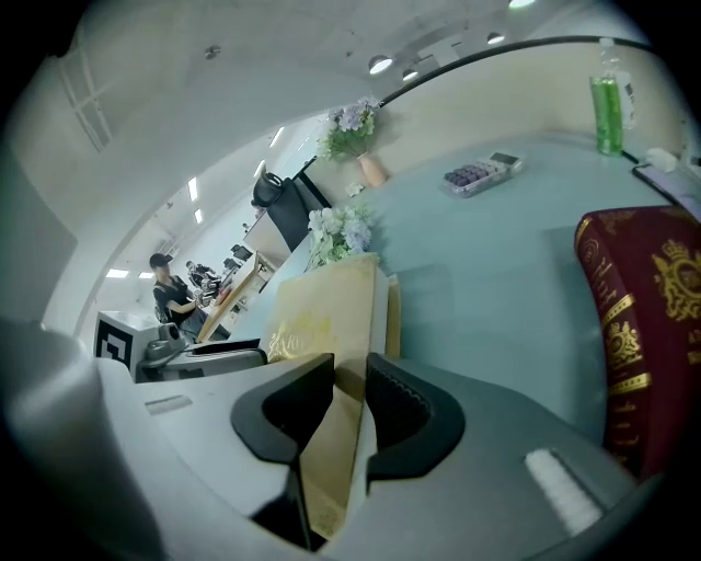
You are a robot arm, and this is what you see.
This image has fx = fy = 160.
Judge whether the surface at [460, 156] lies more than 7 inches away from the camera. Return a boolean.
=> True
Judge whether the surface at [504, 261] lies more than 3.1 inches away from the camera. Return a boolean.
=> True
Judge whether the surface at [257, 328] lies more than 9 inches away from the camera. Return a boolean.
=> True
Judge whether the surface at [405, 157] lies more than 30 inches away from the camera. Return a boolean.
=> False
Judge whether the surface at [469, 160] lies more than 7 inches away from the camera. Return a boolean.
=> True
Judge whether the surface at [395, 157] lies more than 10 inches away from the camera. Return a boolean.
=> True
